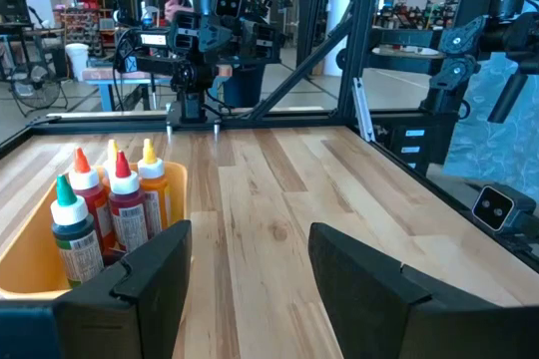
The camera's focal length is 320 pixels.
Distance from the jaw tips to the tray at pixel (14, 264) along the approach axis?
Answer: Roughly 11.7 cm.
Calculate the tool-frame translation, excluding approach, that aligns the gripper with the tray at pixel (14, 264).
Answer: 17.7 cm left, 9.1 cm down.
